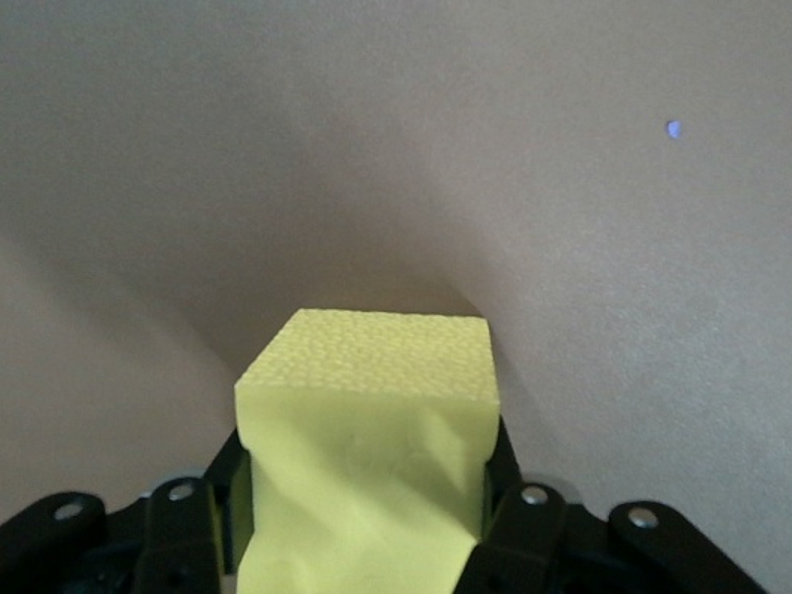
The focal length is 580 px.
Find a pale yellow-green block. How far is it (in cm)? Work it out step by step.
Pixel: (366, 410)
Edges: (251, 451), (491, 451)
Size in pixels = 491 - 251 = 240 px
Actual size ≈ 5.3 cm
Depth = focal length * actual size / size in pixels = 580 * 5.3 / 240 = 12.8 cm
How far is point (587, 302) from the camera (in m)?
0.179
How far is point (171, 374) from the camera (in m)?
0.194
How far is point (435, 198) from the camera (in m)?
0.177
